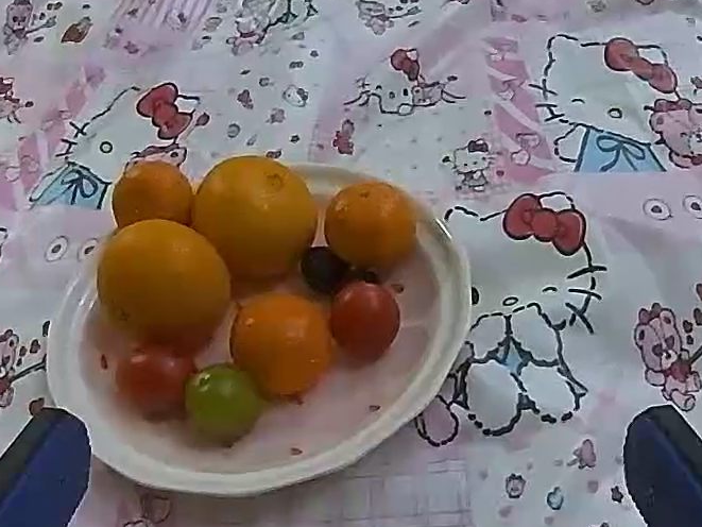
If I drew a straight line from the small red tomato near (361, 315) to the white plate near (356, 405), how long would it be?
0.04m.

open gripper how much for the small red tomato near (361, 315)?
0.03m.

depth of the white plate near (356, 405)
0.27m.

Tell me how far into the scene the green tomato near (225, 405) sits, measured from the camera.
0.25m.

